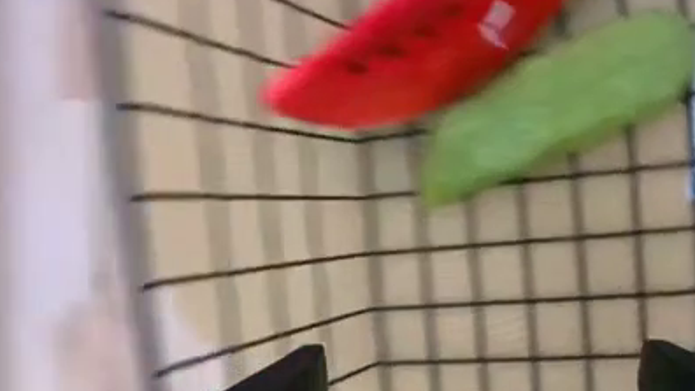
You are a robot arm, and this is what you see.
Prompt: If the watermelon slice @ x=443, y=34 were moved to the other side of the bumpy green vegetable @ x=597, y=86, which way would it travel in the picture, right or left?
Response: right

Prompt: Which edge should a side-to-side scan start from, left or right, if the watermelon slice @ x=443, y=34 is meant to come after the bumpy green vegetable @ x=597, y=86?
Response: right

